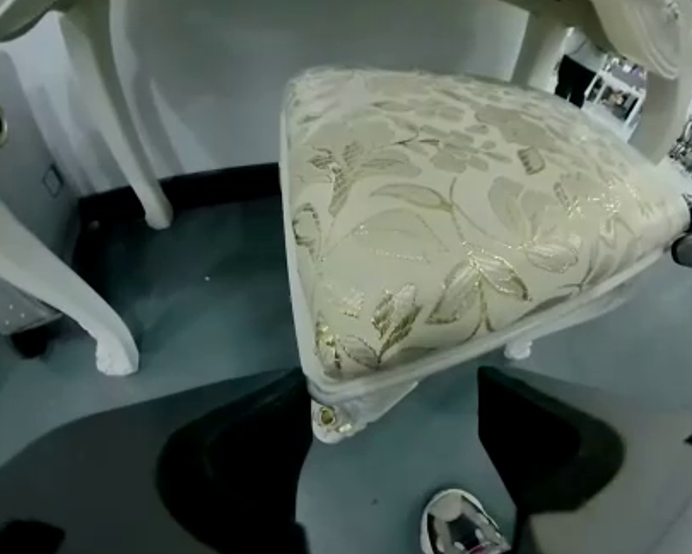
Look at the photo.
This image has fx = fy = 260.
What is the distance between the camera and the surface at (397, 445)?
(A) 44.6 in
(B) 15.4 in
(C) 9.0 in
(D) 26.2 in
(B)
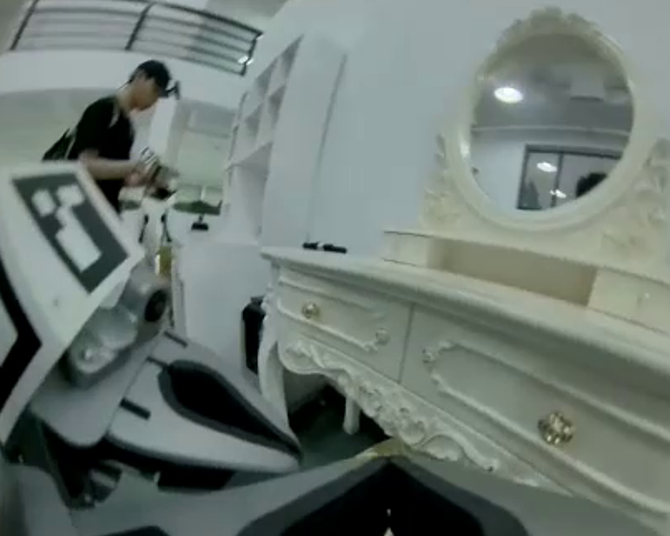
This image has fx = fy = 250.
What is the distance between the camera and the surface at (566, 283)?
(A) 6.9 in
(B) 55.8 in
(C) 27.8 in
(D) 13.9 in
(D)
